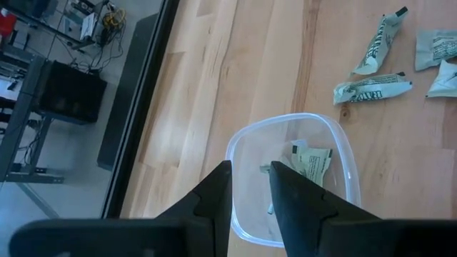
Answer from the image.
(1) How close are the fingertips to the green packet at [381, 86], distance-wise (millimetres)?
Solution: 128 mm
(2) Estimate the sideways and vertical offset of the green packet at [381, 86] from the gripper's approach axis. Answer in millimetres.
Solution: right: 101 mm, up: 28 mm
